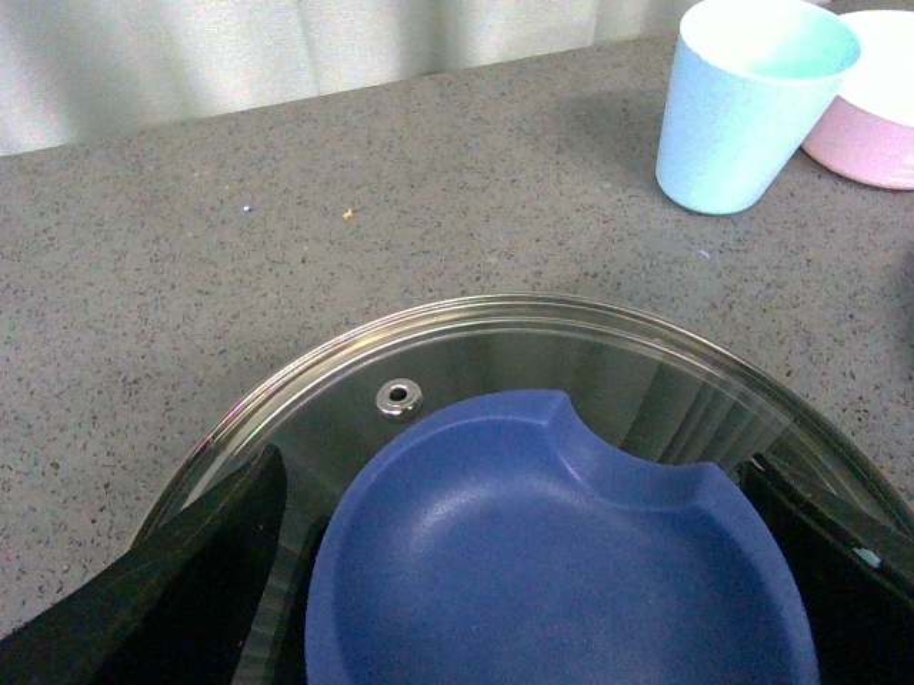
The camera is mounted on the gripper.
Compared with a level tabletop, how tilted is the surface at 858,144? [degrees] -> 77 deg
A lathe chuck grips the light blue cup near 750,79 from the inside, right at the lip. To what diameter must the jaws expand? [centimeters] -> 7.1 centimeters
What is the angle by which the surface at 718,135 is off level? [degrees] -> 81 deg
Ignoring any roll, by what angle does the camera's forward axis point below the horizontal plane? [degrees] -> 53 deg
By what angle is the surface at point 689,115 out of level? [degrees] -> 83 deg
